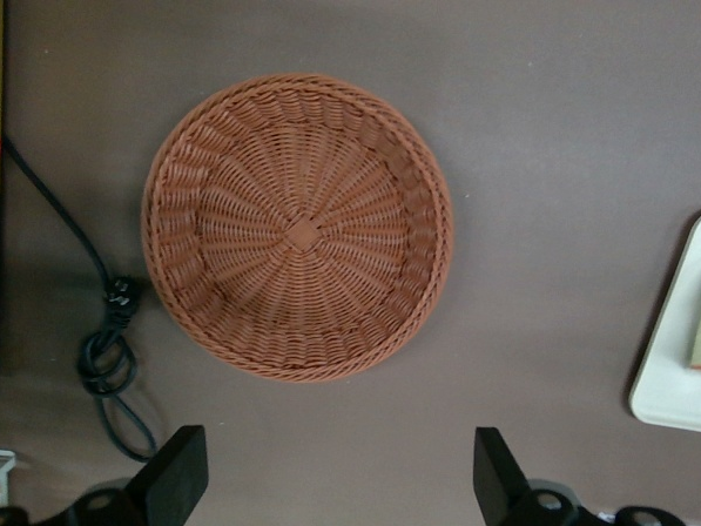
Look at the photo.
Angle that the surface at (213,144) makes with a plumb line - 29°
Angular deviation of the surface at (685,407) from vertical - 89°
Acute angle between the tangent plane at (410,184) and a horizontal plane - 61°
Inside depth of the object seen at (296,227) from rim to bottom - 4.5cm
